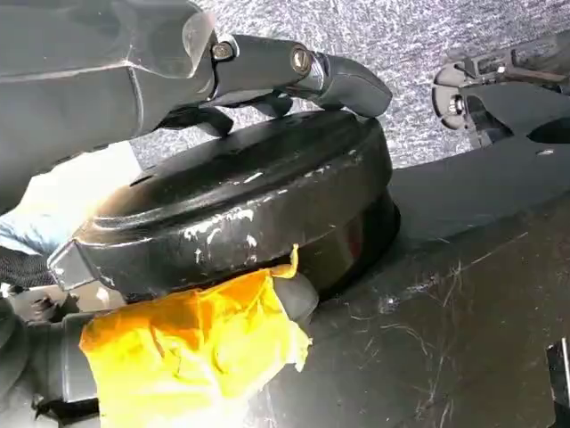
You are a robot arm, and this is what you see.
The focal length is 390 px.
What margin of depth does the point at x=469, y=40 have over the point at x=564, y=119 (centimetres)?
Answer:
approximately 30.6 cm
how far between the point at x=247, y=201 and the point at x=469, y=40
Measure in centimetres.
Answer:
approximately 53.9 cm
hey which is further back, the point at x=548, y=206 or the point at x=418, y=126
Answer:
the point at x=418, y=126
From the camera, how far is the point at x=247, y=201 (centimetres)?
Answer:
approximately 10.1 cm
